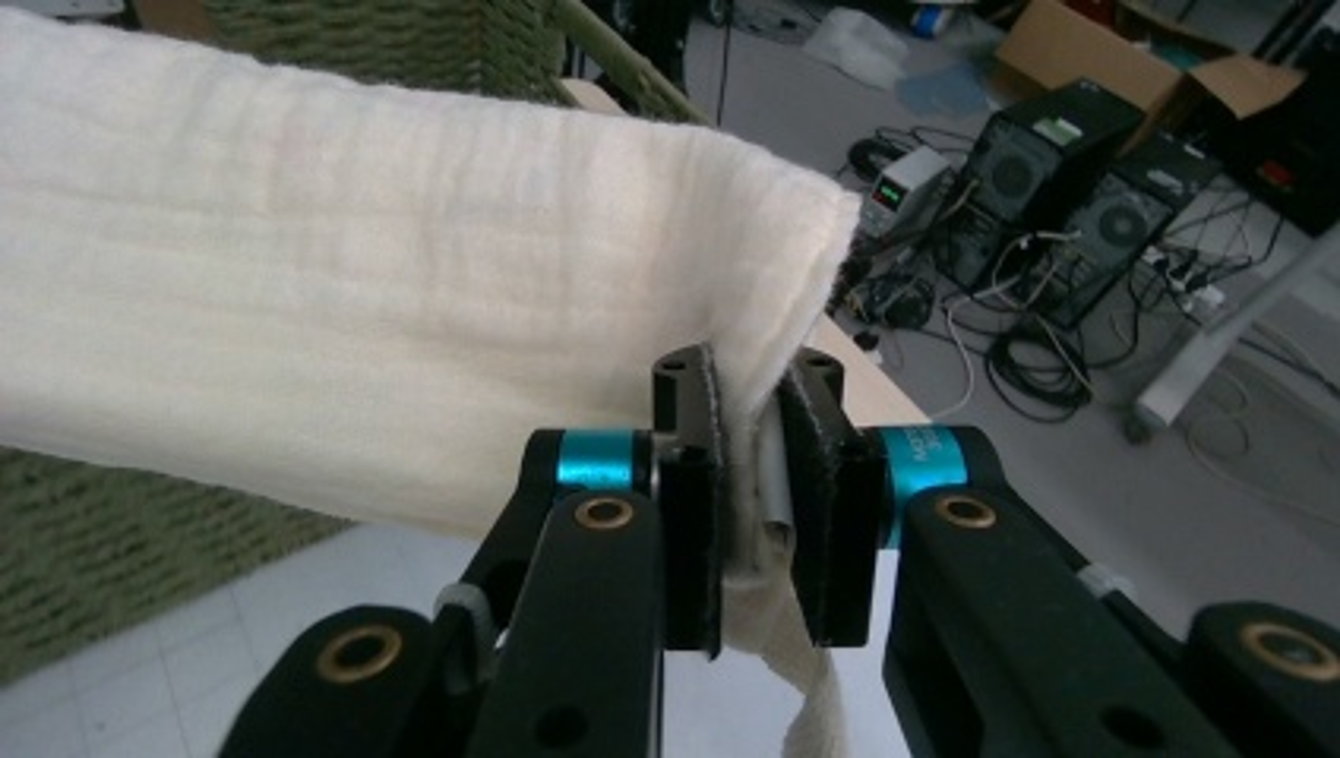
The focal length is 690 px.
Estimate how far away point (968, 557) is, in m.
0.061
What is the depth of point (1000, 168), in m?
1.369
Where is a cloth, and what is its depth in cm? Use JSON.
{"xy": [346, 276], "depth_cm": 14.0}
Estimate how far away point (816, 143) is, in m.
1.866
